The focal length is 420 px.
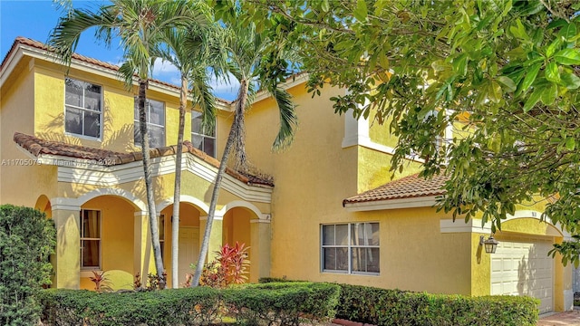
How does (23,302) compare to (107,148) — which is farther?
(107,148)

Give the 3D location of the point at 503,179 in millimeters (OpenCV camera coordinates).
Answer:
(2649, 208, 5266)

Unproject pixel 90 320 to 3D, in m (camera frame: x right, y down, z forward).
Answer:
(-4.08, 3.21, 8.66)

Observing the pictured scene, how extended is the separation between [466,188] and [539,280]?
1176 centimetres

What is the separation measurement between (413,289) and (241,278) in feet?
17.8

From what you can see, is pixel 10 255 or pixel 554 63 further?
pixel 10 255

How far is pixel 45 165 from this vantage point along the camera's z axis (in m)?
11.8

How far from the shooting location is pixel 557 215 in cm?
528

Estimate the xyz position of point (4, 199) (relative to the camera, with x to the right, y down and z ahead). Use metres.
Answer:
(-10.10, 1.30, 14.98)

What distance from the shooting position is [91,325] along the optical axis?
8.58 m

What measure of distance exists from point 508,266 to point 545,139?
9.67m

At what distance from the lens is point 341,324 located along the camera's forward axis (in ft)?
41.0

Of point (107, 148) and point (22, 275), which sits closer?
point (22, 275)

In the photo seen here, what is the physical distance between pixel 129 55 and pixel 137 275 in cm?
638

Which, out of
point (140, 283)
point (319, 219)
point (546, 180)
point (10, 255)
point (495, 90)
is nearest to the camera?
point (495, 90)

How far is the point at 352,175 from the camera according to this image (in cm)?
1411

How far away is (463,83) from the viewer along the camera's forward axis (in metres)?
3.55

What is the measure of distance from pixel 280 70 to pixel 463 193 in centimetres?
306

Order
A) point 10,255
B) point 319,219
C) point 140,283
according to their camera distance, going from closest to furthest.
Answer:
point 10,255, point 140,283, point 319,219

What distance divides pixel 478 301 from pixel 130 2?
11.1m

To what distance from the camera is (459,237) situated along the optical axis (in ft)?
37.1

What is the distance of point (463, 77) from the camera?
3047 mm

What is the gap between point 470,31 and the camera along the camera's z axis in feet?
9.14
